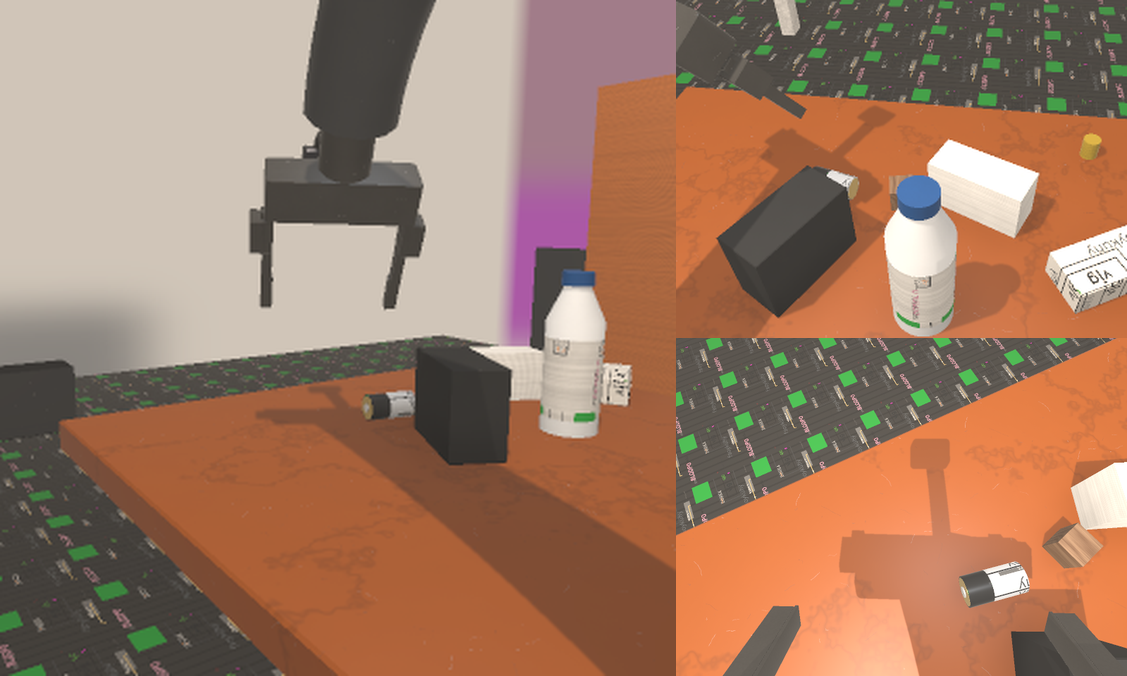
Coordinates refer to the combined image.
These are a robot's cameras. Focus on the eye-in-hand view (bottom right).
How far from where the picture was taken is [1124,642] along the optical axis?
213 millimetres

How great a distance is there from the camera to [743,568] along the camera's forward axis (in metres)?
0.234

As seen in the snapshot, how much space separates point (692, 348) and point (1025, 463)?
79.27 inches

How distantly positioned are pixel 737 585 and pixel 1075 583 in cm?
30.2

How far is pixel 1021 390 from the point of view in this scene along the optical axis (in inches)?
11.24

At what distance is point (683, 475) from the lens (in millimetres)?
1254

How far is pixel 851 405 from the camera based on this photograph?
4.454ft

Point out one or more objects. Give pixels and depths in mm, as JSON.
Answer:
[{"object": "battery", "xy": [994, 584], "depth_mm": 203}, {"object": "cube", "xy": [1073, 546], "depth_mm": 210}]

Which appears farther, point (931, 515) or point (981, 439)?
point (981, 439)

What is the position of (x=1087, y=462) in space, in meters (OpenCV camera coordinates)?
(0.189, -0.045, 0.260)

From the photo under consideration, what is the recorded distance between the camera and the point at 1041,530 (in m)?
0.241

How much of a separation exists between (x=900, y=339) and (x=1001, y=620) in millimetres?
1657

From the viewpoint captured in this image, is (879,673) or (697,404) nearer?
(879,673)

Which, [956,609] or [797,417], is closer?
[956,609]

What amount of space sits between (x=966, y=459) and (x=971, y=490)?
3.4cm

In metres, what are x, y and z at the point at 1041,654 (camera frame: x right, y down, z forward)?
(0.092, 0.096, 0.167)

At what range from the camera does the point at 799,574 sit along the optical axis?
0.232m

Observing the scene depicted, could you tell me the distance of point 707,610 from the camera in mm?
224
